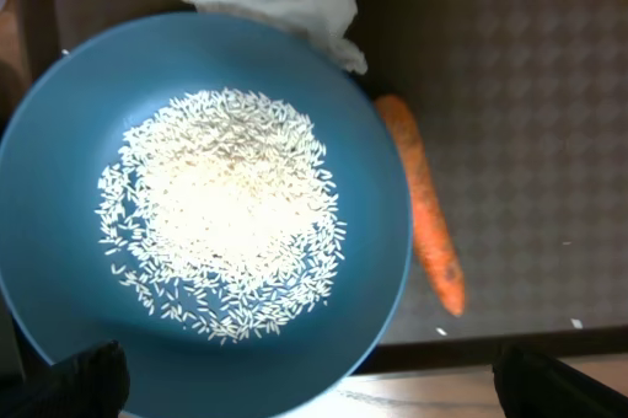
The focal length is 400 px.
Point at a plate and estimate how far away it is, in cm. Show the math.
Position in the image: (49, 221)
Endpoints: (21, 103), (382, 333)
Size in the image = √((382 − 21)² + (333 − 103)²) = 428 px
Physical size ≈ 20.2 cm
Depth = focal length × physical size / size in the image = 400 × 20.2 / 428 = 18.9 cm
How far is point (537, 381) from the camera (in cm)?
7.5
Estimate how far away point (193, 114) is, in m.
0.223
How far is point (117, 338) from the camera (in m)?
0.228
